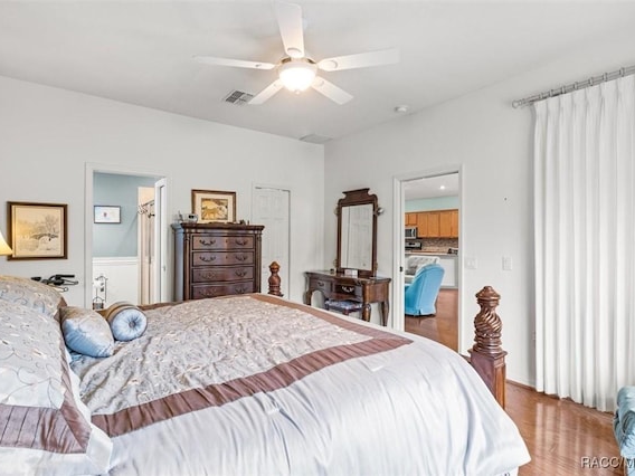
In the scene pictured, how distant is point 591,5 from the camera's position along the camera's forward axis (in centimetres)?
227

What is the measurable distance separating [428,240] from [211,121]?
7827 millimetres

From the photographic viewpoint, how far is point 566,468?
2.01 m

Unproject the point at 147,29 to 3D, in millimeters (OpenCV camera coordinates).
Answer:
(-1193, -1456, 2441)

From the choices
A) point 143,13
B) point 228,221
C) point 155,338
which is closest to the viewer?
point 155,338

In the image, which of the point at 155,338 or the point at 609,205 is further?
the point at 609,205

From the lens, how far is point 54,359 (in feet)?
3.19

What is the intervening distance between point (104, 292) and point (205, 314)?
14.3ft

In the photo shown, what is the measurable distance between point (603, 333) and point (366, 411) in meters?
2.41

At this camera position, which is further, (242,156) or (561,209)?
(242,156)

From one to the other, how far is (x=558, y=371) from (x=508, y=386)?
0.46 meters

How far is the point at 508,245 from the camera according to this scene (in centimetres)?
331

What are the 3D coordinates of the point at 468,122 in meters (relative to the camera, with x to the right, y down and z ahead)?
(1.51, -1.16, 3.60)

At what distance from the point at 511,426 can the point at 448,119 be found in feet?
10.2

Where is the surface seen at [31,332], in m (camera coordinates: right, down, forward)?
(-0.84, 0.28, 1.02)

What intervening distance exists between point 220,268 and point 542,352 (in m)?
3.16

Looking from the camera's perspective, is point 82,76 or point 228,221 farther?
point 228,221

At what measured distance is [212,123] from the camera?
4.40 m

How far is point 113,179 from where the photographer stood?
18.8ft

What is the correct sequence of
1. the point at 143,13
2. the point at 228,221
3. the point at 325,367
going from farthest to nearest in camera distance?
the point at 228,221 → the point at 143,13 → the point at 325,367

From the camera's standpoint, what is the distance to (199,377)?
123 centimetres

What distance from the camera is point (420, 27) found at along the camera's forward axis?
245cm

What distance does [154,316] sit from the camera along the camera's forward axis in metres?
2.10
